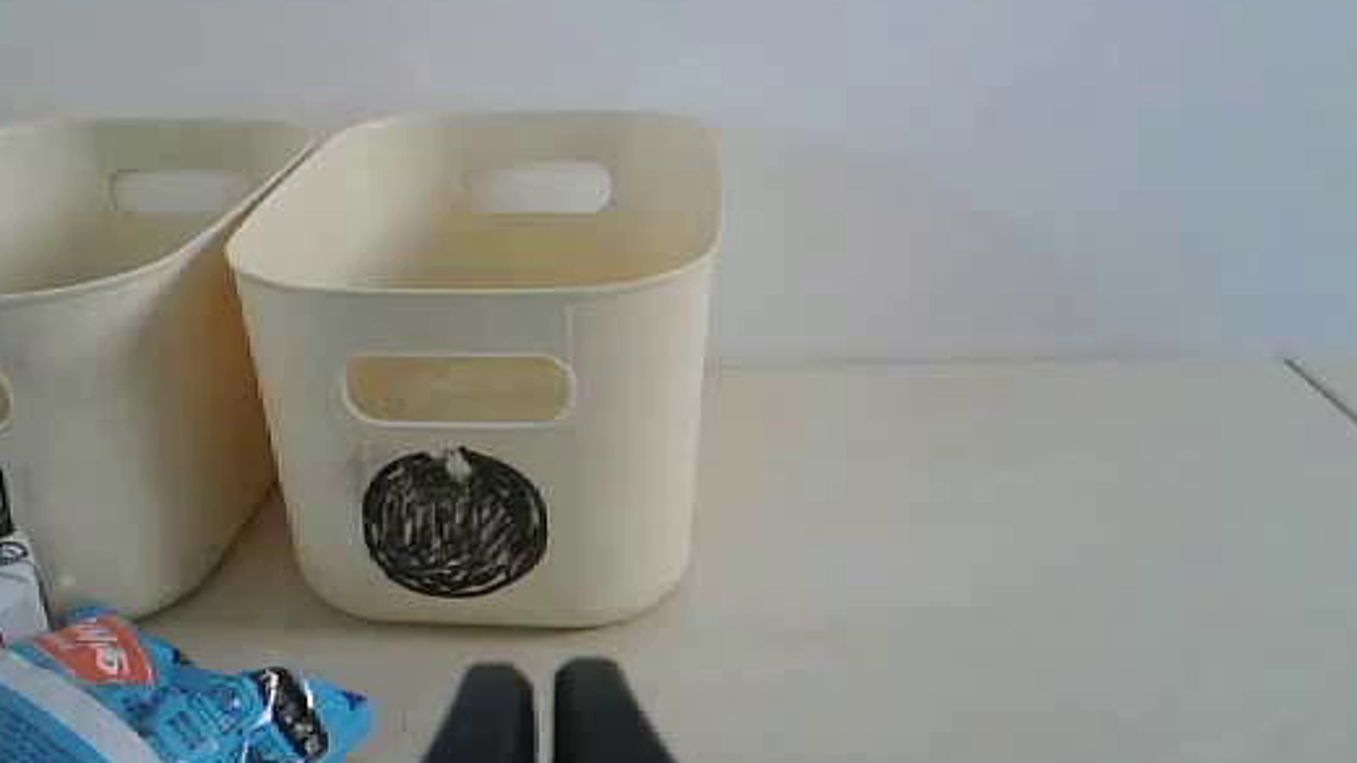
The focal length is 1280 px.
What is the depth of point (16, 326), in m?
0.426
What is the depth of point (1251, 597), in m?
0.492
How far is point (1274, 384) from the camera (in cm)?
65.6
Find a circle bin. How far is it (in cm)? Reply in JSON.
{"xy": [493, 462], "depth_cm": 44.6}
